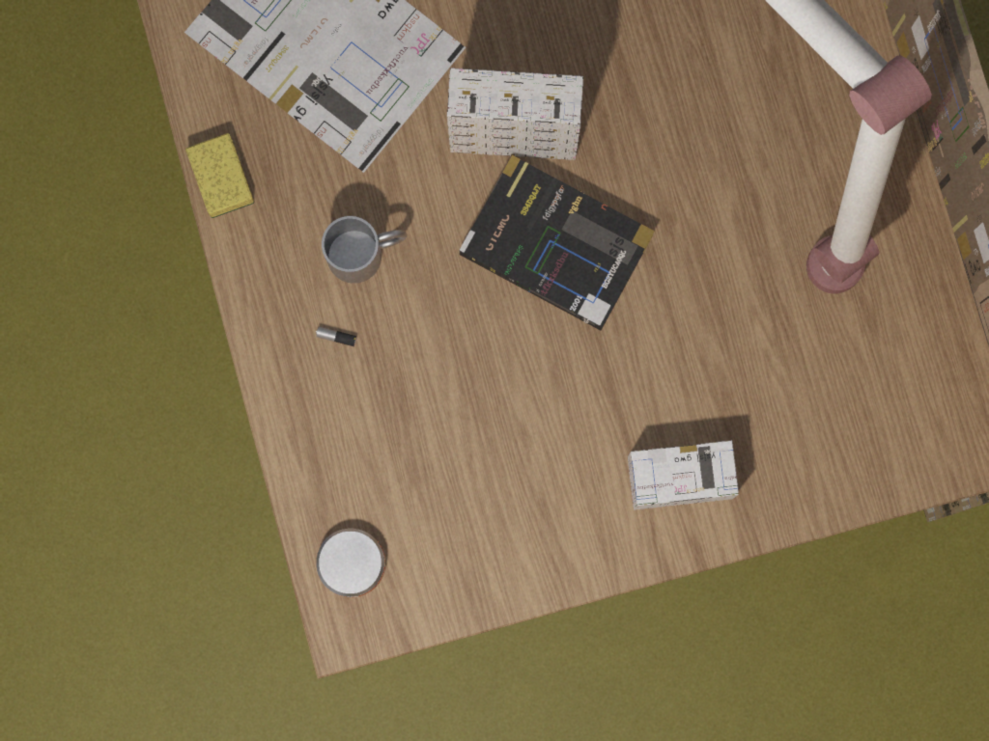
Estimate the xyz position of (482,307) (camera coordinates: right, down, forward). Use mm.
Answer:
(-15, -80, 2959)

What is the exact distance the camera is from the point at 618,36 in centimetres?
300.3

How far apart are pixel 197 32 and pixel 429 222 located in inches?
15.36

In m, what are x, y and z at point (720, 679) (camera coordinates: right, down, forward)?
(0.352, 0.481, 3.617)

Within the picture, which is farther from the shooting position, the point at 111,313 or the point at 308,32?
the point at 111,313

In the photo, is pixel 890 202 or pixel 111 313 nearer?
pixel 890 202

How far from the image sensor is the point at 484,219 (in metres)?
2.94

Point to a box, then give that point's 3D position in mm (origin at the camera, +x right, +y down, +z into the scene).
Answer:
(514, 113), at (24, -308, 2784)

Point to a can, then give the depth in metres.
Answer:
(351, 562), 2.884 metres

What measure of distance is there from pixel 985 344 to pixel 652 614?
2.884 ft

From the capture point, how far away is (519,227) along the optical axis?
2.94m

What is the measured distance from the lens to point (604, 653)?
11.886 feet

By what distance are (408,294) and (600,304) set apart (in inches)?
9.67

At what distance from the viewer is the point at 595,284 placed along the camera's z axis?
9.617 feet

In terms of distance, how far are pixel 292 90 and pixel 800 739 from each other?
4.379 ft

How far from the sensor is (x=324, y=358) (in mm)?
2952

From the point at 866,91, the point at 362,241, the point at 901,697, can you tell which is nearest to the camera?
the point at 866,91

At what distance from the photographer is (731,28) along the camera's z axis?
300.4 centimetres

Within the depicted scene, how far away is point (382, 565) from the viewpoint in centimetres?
288.6
